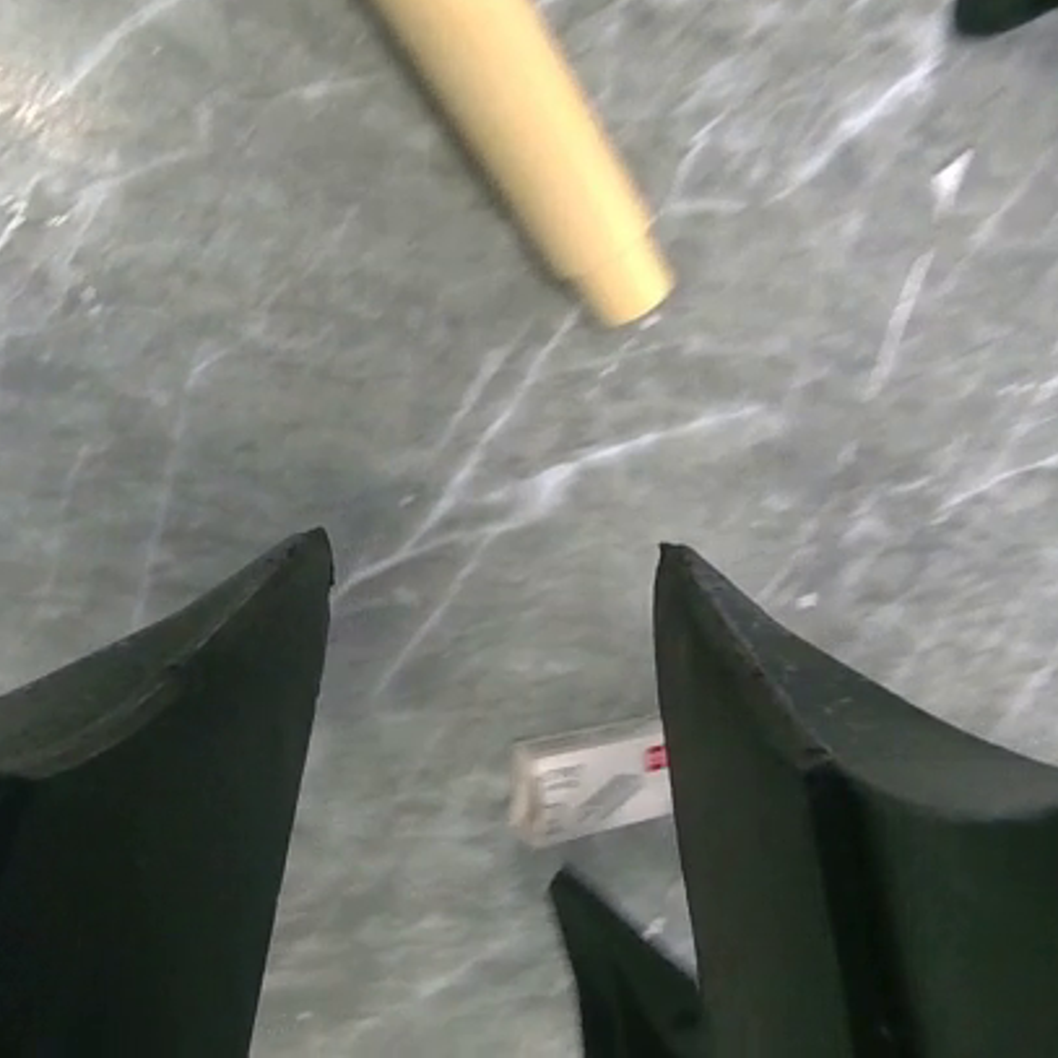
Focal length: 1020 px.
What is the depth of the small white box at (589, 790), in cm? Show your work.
Actual size ≈ 3.3 cm
Edge pixels: (578, 731), (598, 830)
Size in the image = √((598 − 578)² + (830 − 731)²) = 101 px
Distance from the camera = focal length × actual size ÷ size in the image = 1020 × 3.3 ÷ 101 = 33.3 cm
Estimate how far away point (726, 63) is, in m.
0.316
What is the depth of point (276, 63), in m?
0.257
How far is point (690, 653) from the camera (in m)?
0.117
